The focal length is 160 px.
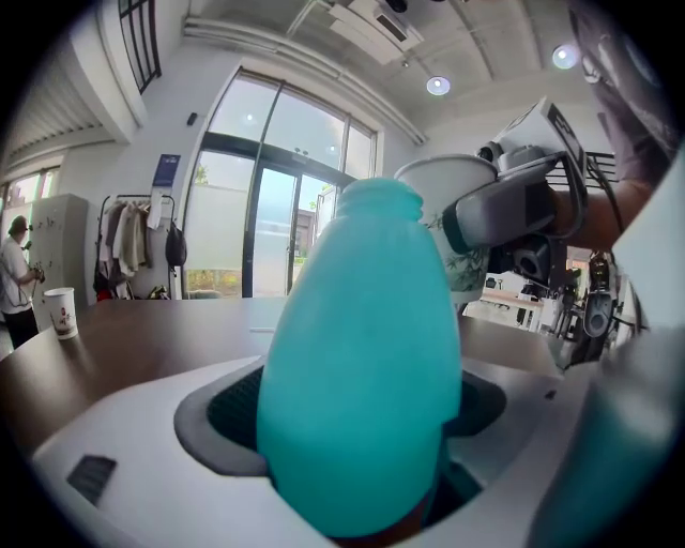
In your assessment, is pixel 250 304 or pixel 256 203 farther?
pixel 256 203

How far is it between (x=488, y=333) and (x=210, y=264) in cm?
286.6

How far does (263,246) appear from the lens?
2.386 metres

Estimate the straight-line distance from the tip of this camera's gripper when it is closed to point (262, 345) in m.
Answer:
0.228

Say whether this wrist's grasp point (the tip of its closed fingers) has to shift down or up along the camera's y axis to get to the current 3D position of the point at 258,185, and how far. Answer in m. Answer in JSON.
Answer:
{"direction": "up", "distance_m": 1.441}

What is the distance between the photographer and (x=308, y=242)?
3006 mm

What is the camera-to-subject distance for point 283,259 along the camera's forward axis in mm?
2607

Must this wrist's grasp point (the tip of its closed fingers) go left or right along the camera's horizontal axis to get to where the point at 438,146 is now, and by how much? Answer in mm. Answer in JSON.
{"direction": "right", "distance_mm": 2451}

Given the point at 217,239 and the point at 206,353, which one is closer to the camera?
the point at 206,353

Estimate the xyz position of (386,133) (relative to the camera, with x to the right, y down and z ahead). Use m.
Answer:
(1.019, -3.507, 3.172)

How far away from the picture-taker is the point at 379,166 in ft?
10.795

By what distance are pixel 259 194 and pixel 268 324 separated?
256.7cm

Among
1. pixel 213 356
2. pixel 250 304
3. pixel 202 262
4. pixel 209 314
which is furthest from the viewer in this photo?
pixel 202 262

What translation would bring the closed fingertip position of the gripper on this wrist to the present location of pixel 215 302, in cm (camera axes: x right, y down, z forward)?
(-42.9, 3.6, 32.9)

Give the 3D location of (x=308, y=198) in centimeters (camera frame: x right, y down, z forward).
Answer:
(-68.1, -141.9, 279.3)

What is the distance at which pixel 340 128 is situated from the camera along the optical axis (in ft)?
9.149

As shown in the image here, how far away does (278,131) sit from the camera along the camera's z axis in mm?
2112

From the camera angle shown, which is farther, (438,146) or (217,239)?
(438,146)

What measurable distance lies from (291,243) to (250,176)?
50.24 inches

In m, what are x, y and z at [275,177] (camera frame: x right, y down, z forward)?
(-1.146, -1.607, 2.294)

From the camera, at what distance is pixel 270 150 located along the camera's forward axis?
6.865 feet

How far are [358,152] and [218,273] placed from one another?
12.093 feet

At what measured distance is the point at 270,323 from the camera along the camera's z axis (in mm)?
357

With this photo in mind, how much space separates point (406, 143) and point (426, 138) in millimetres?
641

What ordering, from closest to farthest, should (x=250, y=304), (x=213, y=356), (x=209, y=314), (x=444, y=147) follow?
(x=213, y=356), (x=209, y=314), (x=250, y=304), (x=444, y=147)

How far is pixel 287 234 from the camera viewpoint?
2.588 m

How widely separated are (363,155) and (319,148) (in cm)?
117.4
